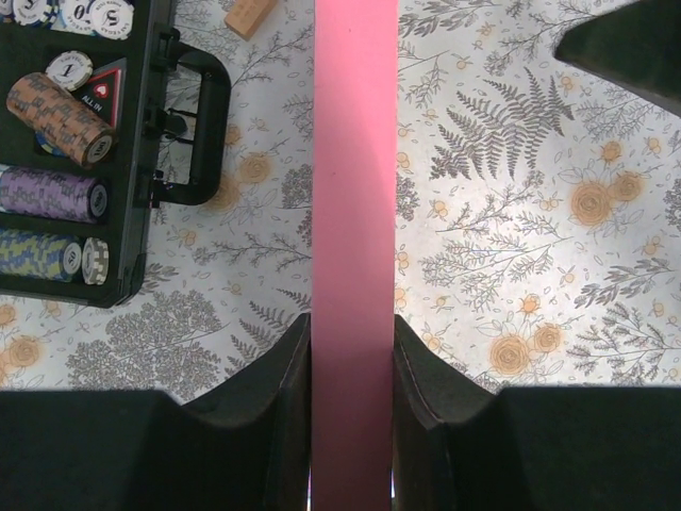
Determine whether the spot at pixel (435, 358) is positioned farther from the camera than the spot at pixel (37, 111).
No

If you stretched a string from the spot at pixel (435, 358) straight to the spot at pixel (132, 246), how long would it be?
0.367 m

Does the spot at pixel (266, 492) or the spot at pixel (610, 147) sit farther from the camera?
The spot at pixel (610, 147)

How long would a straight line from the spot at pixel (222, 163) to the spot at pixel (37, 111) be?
0.147 m

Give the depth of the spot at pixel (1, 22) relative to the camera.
0.388 m

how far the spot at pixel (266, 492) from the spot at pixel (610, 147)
0.491 m

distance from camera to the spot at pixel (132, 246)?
0.405 m

